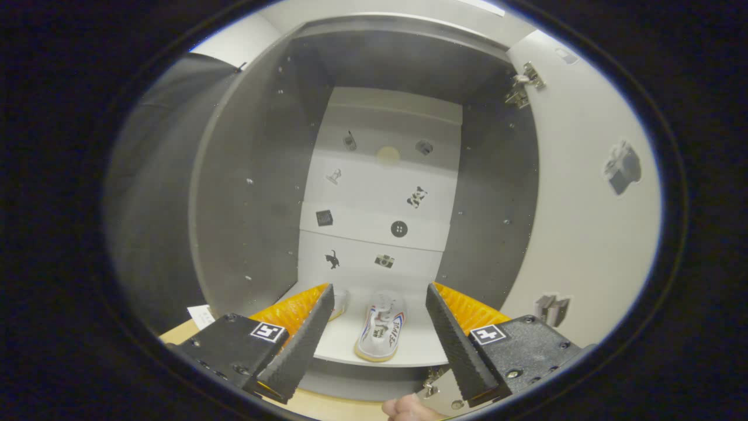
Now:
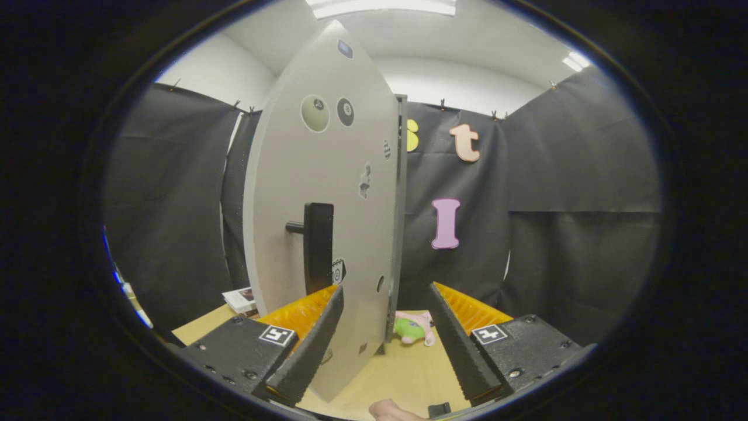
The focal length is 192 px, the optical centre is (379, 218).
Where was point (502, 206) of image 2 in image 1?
hidden
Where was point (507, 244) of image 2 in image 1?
hidden
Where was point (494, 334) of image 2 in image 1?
on the gripper
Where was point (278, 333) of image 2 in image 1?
on the gripper
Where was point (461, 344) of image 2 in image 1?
on the gripper
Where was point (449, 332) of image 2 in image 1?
on the gripper
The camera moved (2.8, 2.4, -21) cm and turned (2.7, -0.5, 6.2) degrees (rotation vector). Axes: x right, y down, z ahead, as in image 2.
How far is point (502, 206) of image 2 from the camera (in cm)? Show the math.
Same point in image 1: hidden, so can't triangulate
Depth by eye ≈ 90.7 cm
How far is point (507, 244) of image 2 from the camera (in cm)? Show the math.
Same point in image 1: hidden, so can't triangulate
Depth by eye ≈ 90.6 cm
